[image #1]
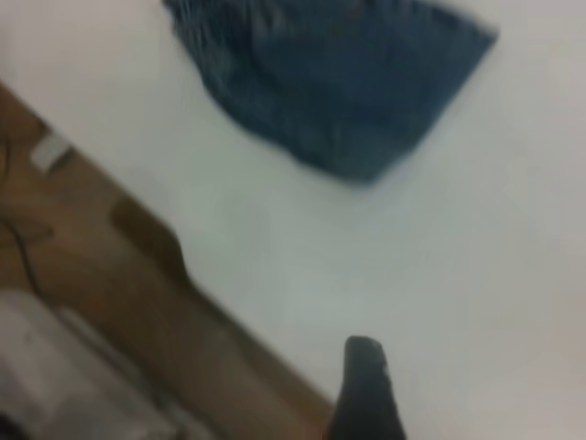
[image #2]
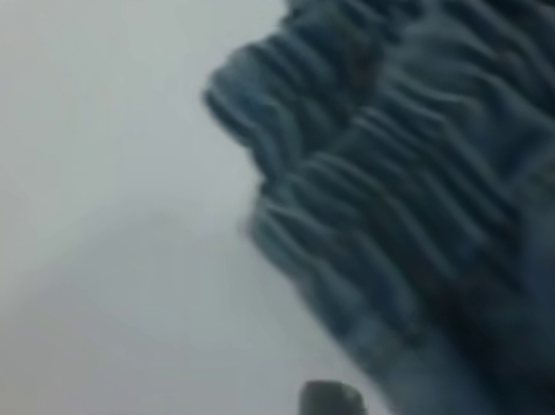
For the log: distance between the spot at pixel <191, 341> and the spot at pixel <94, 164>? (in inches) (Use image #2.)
2.9
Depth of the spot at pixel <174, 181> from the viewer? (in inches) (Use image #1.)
20.0
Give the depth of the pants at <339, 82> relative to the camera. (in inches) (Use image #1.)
20.7
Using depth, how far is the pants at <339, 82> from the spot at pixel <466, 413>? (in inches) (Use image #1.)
12.2
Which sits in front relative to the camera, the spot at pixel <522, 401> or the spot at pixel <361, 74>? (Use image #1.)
spot at pixel <522, 401>
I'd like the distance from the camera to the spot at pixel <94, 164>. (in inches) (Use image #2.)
12.8
